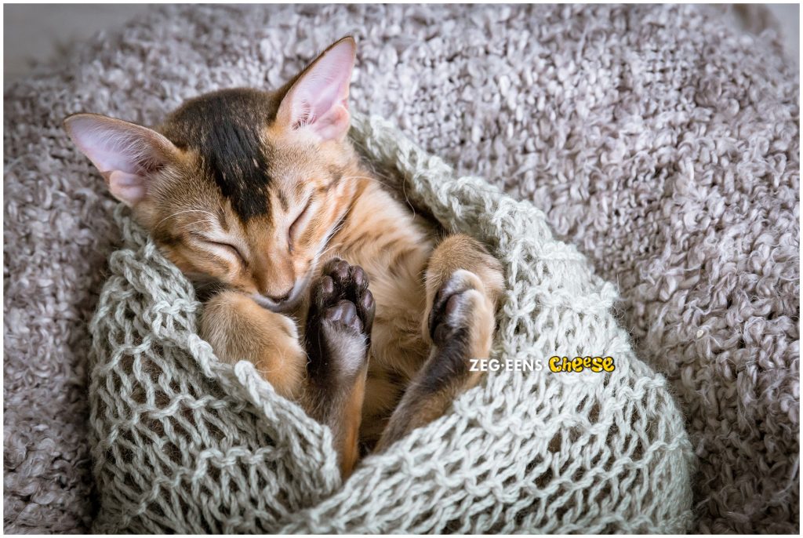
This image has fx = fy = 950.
1. How wide should I open the fingers to get around the brown tabby kitten at 306,252?
A: 0.081 m
B: 0.153 m
C: 0.043 m
A
2. Between the brown tabby kitten at 306,252 and the pale green knit blanket at 426,478, what's the distance?
A: 0.093 m
B: 0.052 m
C: 0.017 m
D: 0.029 m
A
